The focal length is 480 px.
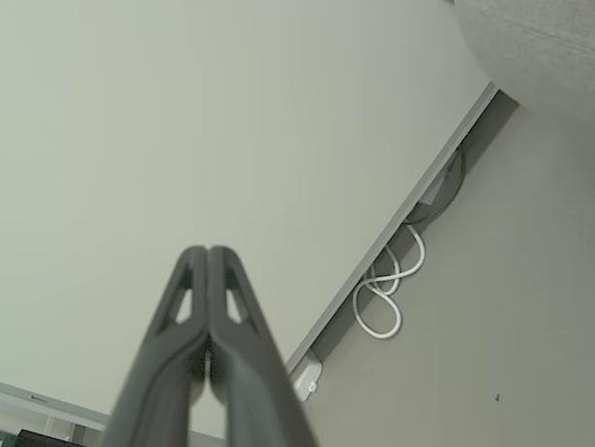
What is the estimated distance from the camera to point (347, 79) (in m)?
0.719

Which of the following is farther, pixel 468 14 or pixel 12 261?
pixel 12 261

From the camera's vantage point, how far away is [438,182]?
86.5 cm

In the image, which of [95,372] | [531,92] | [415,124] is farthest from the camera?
[95,372]

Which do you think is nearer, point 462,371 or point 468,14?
point 468,14

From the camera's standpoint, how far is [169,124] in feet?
2.269

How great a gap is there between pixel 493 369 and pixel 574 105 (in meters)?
0.438

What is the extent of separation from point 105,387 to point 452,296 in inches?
26.25

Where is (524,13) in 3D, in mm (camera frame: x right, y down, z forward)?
(143, -135, 336)

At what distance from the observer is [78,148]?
67.7 centimetres

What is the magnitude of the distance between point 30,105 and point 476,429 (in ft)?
2.449

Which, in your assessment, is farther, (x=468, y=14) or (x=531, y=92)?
(x=468, y=14)

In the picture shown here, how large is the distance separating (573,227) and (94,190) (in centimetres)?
66.0

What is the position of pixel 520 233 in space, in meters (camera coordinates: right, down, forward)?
(0.302, 0.015, 0.719)

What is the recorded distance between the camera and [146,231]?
0.763m

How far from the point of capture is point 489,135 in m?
0.845

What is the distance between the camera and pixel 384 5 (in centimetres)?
68.3

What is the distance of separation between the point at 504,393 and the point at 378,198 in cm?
33.9

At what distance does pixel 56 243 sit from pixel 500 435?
69.2 cm

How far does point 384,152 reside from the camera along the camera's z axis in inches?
30.95

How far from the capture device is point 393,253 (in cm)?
94.1

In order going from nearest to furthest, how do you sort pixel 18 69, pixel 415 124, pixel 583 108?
pixel 583 108
pixel 18 69
pixel 415 124

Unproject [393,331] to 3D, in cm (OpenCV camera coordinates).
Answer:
(15.9, 18.6, 85.6)
